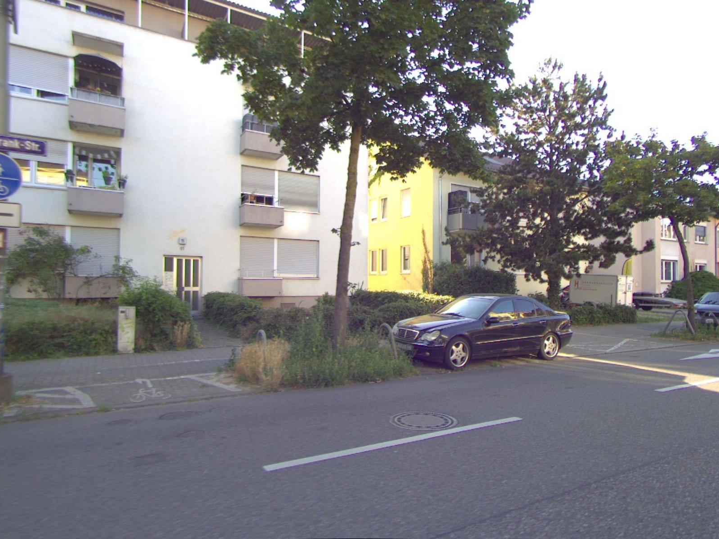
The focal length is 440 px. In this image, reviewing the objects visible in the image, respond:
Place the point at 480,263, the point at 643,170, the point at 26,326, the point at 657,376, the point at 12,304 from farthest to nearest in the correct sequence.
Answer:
the point at 480,263
the point at 643,170
the point at 12,304
the point at 26,326
the point at 657,376

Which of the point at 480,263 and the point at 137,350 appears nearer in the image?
the point at 137,350

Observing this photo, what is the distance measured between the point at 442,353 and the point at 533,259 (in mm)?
11966

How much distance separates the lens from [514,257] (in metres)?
18.6

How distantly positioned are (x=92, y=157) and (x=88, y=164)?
284cm

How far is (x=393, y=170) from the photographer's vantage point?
386 inches

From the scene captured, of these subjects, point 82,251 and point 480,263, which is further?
point 480,263

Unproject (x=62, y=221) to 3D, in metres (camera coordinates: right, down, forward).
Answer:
(-10.14, -1.58, 15.16)

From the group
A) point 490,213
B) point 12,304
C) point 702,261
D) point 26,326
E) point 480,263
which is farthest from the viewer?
point 702,261

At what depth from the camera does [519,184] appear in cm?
2212

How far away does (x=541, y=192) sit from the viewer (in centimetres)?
1887

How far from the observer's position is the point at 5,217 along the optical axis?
570 cm

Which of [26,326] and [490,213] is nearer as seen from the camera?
[26,326]

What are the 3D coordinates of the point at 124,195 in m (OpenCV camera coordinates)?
(-8.50, -2.57, 16.03)

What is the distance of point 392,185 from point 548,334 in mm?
17573

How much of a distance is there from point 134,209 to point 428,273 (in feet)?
46.1

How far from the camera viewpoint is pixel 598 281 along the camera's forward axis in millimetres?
21952

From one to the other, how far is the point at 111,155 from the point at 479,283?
16.4 metres

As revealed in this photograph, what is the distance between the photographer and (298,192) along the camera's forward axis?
19574 millimetres

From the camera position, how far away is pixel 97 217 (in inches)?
615

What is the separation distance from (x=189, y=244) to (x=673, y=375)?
1555 centimetres

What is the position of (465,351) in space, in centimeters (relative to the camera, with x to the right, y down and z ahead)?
(208, 154, 868)

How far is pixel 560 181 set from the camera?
19783 millimetres
